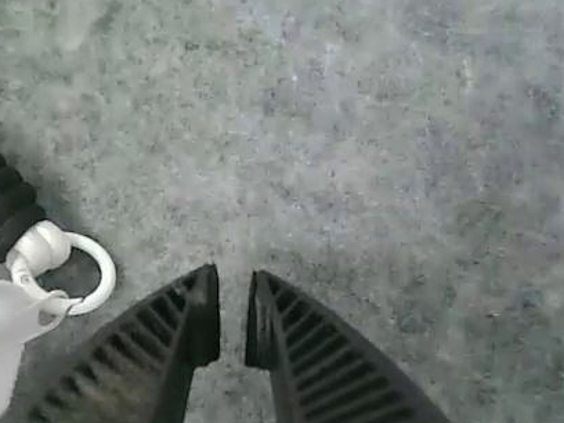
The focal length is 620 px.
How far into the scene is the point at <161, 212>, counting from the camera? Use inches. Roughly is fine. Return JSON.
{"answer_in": 7}
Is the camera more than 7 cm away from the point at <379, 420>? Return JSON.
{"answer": true}
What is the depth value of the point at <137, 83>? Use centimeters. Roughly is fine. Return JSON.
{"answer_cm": 18}
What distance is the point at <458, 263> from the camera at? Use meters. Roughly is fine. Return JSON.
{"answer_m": 0.17}
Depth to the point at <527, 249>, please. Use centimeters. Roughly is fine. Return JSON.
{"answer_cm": 17}
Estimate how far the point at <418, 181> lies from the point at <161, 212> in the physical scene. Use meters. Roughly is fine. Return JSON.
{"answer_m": 0.07}
